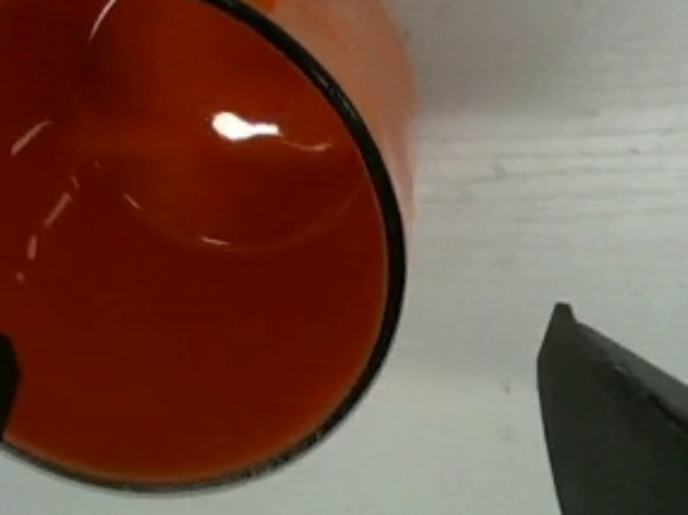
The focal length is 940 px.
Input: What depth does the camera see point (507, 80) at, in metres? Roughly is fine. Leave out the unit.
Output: 0.21
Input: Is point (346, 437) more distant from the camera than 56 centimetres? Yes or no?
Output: No.
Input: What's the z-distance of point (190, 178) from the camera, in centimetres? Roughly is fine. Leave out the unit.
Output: 22
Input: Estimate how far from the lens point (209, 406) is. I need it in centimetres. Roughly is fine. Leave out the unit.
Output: 17
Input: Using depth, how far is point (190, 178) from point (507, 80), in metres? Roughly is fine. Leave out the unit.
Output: 0.08
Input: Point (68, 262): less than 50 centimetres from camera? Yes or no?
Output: Yes.
